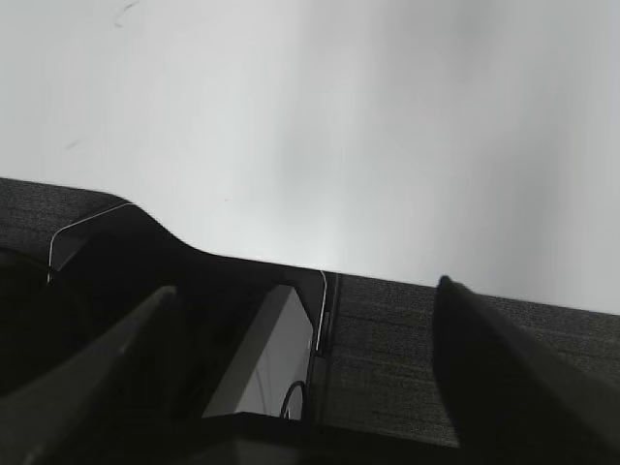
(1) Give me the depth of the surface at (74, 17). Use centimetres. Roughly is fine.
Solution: 24 cm
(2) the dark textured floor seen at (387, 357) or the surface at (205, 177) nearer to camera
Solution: the surface at (205, 177)
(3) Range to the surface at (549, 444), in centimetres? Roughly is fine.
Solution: 7 cm
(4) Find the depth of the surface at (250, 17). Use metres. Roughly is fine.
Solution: 0.23 m
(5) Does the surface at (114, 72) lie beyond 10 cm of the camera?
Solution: yes
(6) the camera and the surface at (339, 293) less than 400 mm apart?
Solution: no
